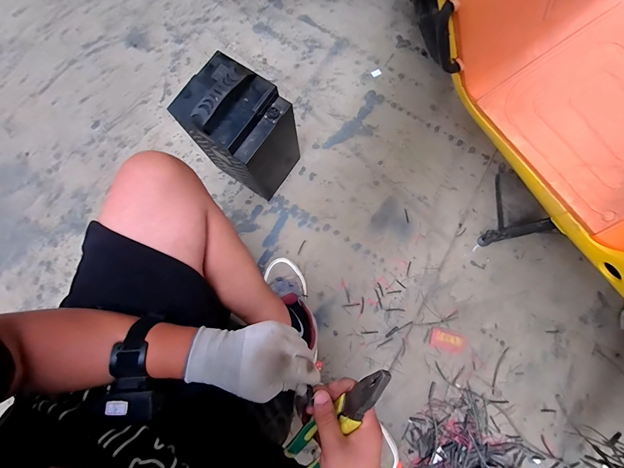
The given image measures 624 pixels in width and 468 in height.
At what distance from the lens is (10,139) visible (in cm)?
80.6

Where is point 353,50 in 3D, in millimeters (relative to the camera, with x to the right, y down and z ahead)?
(125, -550, 867)

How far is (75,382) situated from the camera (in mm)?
318

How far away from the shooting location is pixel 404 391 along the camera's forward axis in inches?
27.35

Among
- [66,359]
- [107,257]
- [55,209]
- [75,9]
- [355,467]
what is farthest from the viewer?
[75,9]

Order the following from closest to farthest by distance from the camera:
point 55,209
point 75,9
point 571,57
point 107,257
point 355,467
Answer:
point 355,467, point 107,257, point 571,57, point 55,209, point 75,9

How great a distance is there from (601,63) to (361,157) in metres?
0.490

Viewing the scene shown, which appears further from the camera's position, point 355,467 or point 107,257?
point 107,257

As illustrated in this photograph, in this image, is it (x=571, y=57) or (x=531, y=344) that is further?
(x=531, y=344)

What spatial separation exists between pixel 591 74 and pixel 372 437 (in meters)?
0.701

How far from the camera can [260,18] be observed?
0.884 m

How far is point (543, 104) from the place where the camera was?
54.1 centimetres

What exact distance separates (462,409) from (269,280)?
553 mm

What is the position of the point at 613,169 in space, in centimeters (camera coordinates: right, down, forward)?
(53.2, -11.4, 49.9)

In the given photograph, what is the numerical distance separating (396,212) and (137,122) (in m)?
0.773

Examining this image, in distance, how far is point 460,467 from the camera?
25.45 inches

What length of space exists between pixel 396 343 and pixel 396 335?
2.0cm

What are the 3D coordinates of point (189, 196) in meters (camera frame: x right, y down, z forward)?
(-0.179, -0.054, 0.423)

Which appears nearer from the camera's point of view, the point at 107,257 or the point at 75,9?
the point at 107,257

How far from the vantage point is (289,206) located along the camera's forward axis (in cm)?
77.9

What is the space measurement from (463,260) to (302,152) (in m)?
0.519

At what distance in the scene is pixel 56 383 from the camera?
312 millimetres

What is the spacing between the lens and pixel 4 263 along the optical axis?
29.78 inches
